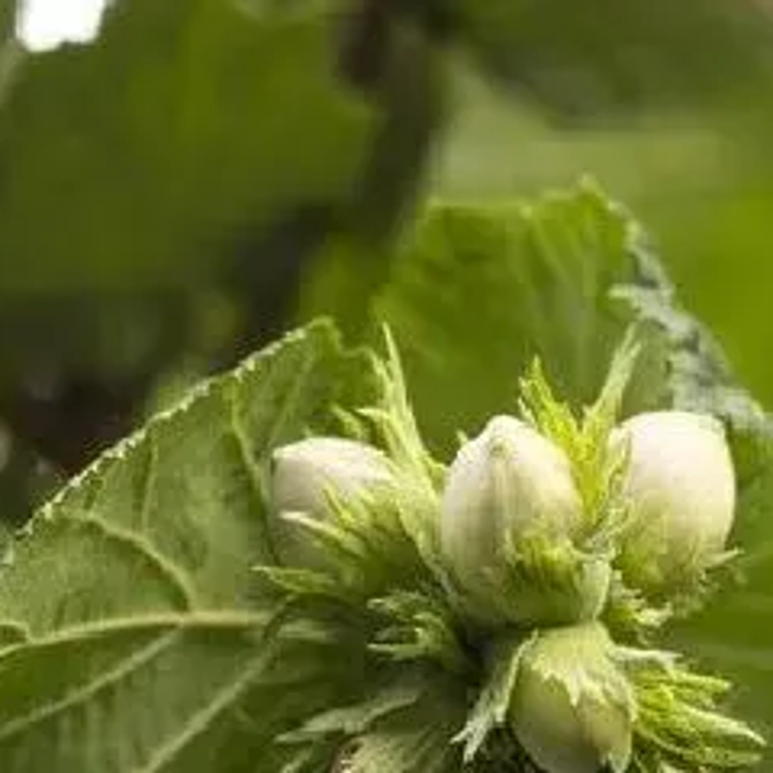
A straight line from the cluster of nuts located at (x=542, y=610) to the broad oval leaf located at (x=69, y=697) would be 6.1 cm long.
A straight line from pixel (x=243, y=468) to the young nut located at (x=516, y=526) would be 4.0 cm long.
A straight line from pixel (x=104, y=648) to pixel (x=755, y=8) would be 19.3 cm long.
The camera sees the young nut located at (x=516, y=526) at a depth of 40.2 cm.
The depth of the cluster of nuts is 40.4 cm.
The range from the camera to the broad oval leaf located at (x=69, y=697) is 44.4 cm.
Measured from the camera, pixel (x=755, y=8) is 59.6 cm away.
